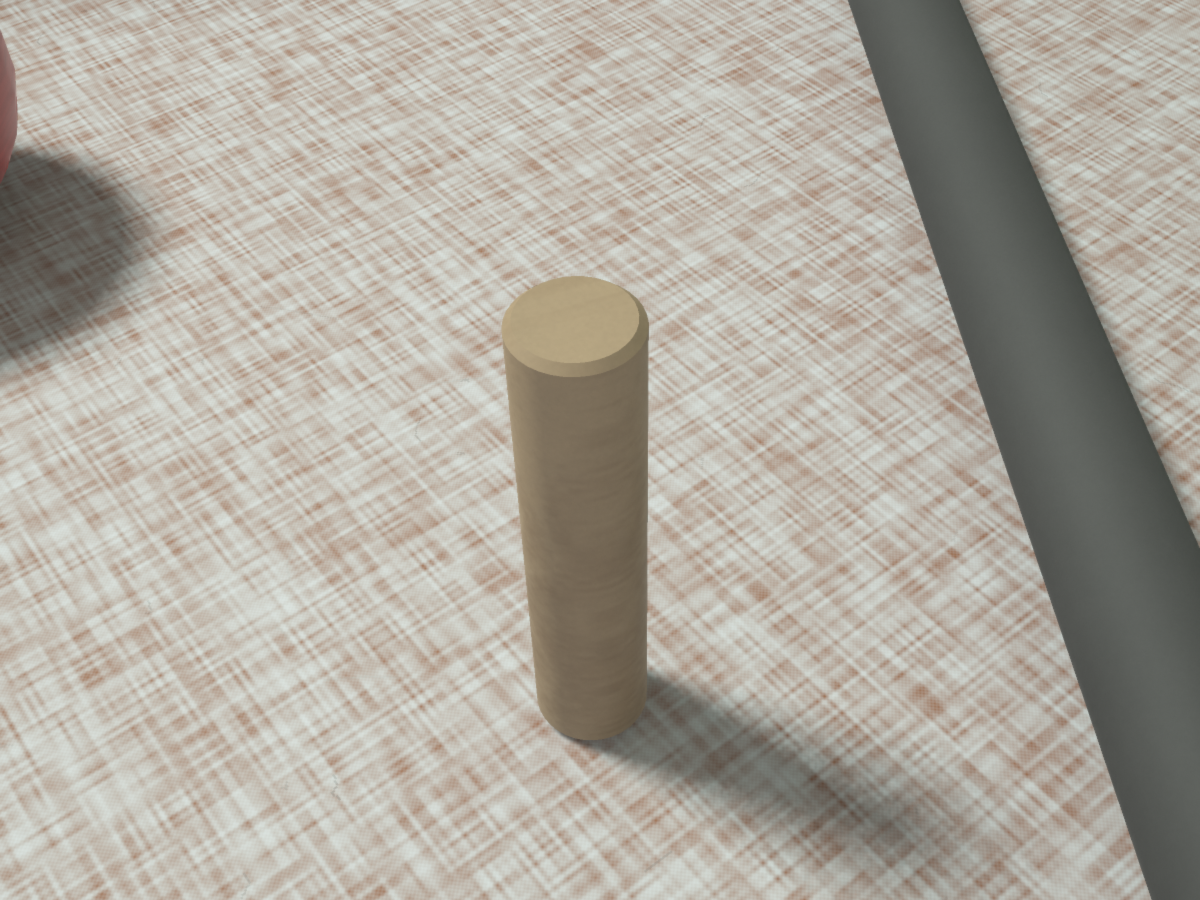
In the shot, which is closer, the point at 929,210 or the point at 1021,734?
the point at 1021,734

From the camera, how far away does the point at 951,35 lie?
32.6 centimetres

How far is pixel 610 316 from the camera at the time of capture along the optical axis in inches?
6.95

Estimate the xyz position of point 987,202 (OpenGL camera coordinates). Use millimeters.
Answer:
(77, 49, -286)

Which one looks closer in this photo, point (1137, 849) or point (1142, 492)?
point (1137, 849)

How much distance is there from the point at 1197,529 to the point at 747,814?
0.102 metres

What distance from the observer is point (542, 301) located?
0.586ft

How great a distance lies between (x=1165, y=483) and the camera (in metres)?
0.238

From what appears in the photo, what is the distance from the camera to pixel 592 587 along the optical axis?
202 mm

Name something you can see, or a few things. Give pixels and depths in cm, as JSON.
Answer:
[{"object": "cylinder", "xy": [582, 496], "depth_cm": 18.7}]

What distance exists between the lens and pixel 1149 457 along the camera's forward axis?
24.1 centimetres

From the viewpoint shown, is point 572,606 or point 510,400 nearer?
point 510,400

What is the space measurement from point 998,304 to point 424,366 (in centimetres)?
11.4

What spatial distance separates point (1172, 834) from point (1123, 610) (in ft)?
0.117

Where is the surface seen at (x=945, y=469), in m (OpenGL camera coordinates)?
(0.065, -0.004, -0.271)

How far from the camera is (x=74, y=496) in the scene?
0.890 ft

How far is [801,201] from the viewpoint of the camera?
1.073ft
